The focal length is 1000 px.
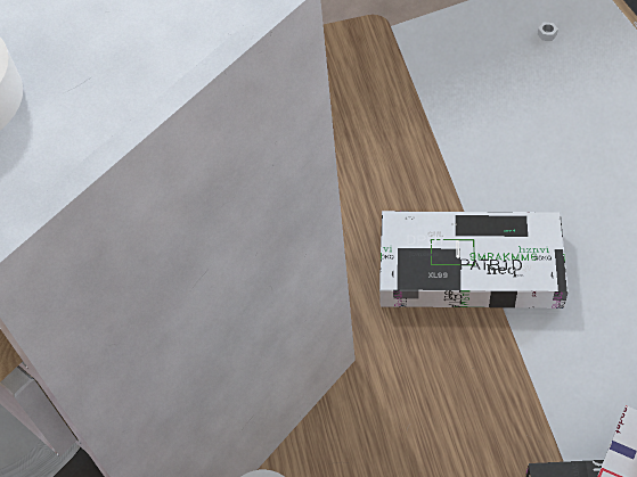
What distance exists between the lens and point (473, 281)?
76.7 cm

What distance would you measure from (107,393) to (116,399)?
1.1cm

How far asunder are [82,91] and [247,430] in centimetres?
31.0

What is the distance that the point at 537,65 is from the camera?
0.924 metres

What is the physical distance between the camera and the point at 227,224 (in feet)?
1.654

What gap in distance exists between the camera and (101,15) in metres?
0.458

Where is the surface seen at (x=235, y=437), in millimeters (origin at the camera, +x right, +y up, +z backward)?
(-55, -131, -658)

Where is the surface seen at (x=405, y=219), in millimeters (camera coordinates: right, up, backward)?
(70, 16, -805)

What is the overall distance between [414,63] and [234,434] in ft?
1.419

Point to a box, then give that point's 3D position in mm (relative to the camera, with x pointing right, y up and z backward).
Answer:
(473, 260), at (122, -17, -778)

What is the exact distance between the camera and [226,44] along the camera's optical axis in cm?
44.1

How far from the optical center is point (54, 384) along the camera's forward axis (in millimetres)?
457

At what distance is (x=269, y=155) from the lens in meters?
0.501

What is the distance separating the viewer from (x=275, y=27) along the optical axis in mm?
446
